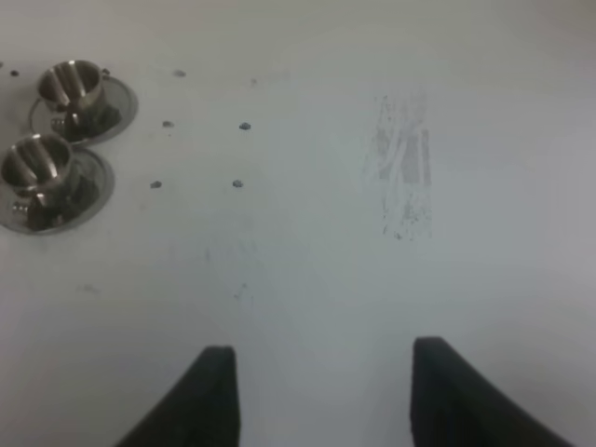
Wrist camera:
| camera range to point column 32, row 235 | 44.3 cm |
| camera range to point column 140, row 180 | 47.6 cm |
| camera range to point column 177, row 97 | 53.8 cm |
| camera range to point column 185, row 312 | 39.6 cm |
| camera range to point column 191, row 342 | 38.2 cm |
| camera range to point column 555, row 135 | 48.3 cm |
